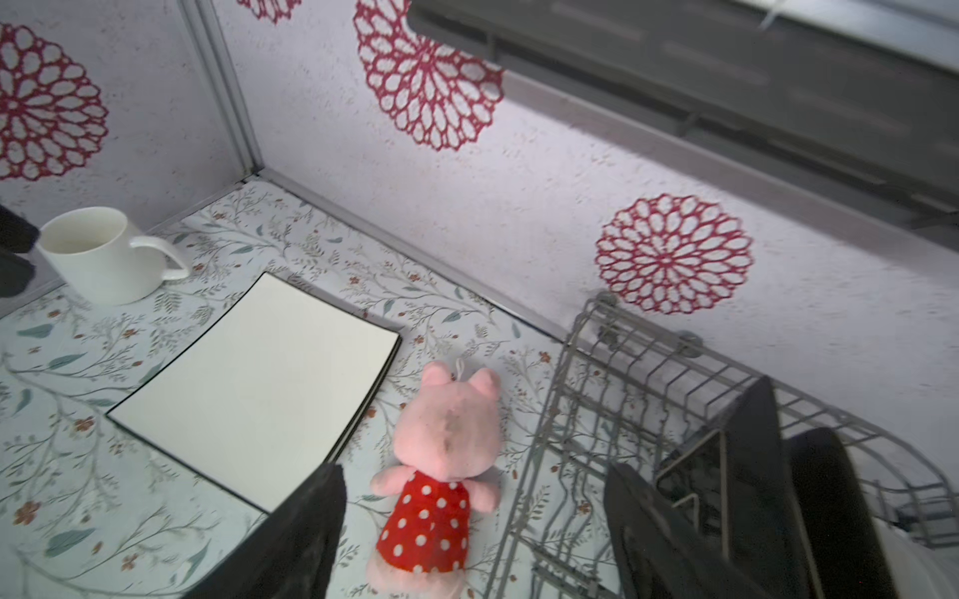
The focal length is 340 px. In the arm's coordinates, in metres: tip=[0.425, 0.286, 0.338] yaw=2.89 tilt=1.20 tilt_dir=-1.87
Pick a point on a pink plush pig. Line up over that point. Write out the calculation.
Pink plush pig: pixel (447, 442)
Where the gripper would land: (434, 568)
Error right in the picture ~ 0.005 m
Error up in the picture ~ 0.091 m
Picture right, in the arm's axes = (cos(yaw), sin(yaw)) = (cos(2.89), sin(2.89)) = (-0.969, 0.249)
Picture up, in the arm's axes = (-sin(yaw), cos(yaw)) = (-0.249, -0.969)
Move = error right * picture right + error up * picture up = 0.005 * (-0.969, 0.249) + 0.091 * (-0.249, -0.969) = (-0.028, -0.087) m
New position = tip + move = (0.425, 0.286) + (-0.028, -0.087) = (0.397, 0.199) m
Distance to move = sqrt((-0.028)**2 + (-0.087)**2) = 0.091 m
Lined up before the move (within 0.02 m)? 0.091 >= 0.02, so no
